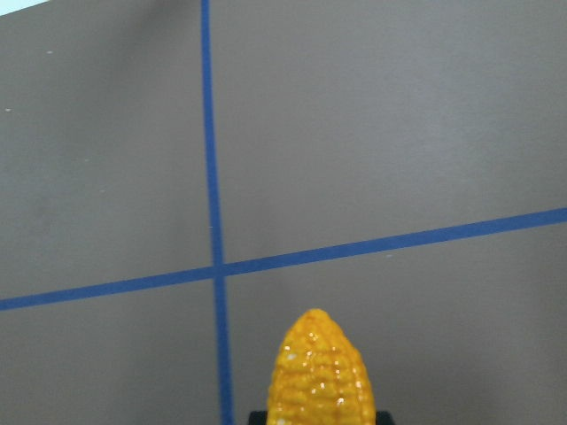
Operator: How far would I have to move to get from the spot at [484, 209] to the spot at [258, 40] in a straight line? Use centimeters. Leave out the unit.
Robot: 26.9
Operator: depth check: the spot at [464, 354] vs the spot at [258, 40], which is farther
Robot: spot at [258, 40]
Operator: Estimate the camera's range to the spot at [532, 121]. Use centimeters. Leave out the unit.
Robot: 31.4
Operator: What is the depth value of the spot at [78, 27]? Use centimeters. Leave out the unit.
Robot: 49.0
